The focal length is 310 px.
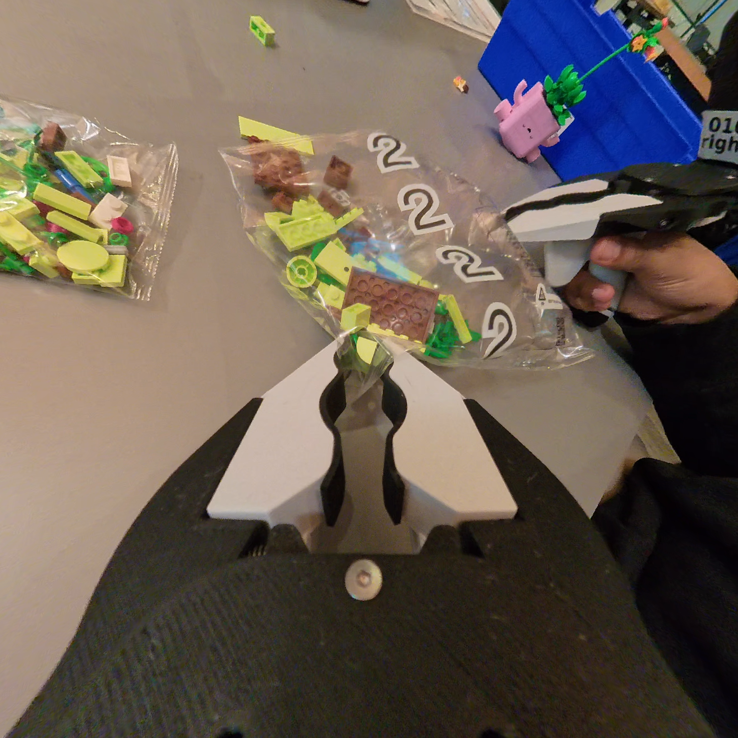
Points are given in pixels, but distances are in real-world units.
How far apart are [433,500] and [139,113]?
0.805ft

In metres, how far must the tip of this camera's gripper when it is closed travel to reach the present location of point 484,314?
0.056

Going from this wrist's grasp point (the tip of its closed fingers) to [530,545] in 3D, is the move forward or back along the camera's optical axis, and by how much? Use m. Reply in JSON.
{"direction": "back", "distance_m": 0.094}

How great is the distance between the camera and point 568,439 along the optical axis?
0.233 metres

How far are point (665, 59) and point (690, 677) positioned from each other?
6.400 ft

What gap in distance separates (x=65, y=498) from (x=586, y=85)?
0.565 metres

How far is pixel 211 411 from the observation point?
0.136m

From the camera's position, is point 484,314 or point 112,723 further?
point 484,314

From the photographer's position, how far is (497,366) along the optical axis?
6.62 inches

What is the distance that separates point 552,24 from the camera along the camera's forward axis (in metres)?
0.349

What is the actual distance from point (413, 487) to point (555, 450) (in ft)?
0.657

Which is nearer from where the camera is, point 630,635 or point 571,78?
point 630,635

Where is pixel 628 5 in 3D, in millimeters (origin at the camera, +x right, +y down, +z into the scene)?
(2289, -3204, 2730)

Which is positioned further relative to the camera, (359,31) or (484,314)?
(359,31)

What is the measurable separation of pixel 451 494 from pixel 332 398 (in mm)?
48

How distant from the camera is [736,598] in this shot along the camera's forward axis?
0.186 meters

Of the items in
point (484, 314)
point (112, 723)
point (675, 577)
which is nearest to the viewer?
point (112, 723)

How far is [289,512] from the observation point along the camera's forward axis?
6.5cm

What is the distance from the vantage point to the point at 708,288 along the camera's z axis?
233 mm

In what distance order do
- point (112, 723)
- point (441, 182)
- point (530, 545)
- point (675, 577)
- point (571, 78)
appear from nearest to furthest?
point (112, 723), point (530, 545), point (441, 182), point (675, 577), point (571, 78)

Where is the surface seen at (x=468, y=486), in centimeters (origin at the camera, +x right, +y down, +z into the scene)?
(2.2, 2.6, 7.0)

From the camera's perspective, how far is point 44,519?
10.3 centimetres

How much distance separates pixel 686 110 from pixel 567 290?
0.430 metres

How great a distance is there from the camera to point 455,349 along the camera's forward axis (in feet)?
0.530

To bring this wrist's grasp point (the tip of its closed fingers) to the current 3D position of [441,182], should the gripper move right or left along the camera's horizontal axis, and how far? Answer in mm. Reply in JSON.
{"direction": "right", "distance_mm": 40}

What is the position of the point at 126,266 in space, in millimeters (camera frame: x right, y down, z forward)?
(-107, -45, 137)

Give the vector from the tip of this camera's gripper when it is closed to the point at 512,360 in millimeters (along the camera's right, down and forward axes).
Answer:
(76, 10, 12)
